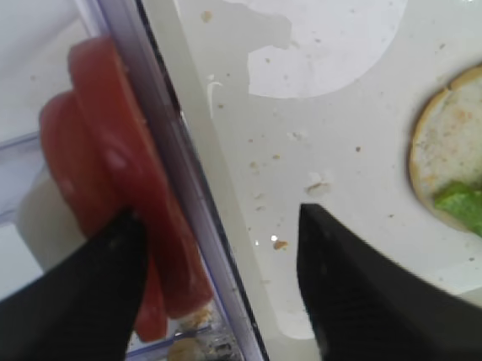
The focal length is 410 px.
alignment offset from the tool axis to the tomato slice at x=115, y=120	left 27 mm and up 37 mm
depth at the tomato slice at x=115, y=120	102 mm
